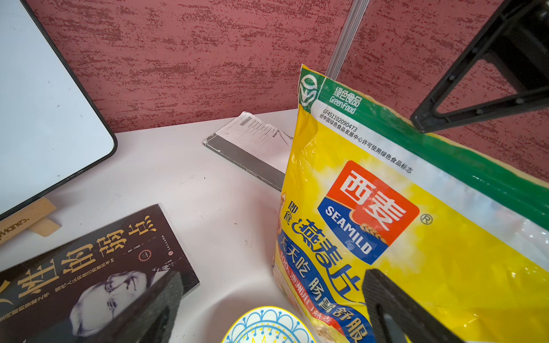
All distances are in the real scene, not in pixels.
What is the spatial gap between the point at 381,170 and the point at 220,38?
1.477 feet

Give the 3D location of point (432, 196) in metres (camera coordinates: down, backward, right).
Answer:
(0.018, -0.139, 0.115)

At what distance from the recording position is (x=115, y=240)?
0.905 ft

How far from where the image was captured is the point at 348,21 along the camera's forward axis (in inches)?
23.96

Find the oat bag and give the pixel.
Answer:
(416, 237)

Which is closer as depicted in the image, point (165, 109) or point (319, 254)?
point (319, 254)

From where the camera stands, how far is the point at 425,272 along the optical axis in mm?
145

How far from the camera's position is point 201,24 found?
40.3cm

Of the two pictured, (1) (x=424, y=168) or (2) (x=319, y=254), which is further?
(2) (x=319, y=254)

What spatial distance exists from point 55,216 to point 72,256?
85mm

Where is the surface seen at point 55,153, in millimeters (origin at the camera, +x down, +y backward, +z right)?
(-21, -266, -300)

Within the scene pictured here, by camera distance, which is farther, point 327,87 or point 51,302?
point 51,302

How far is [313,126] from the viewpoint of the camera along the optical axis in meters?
0.189

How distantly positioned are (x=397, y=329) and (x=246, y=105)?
0.602 m

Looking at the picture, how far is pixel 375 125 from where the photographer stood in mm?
160

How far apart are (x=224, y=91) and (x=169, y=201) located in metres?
0.323

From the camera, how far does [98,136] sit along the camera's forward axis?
30.7 cm

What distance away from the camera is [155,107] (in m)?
0.460
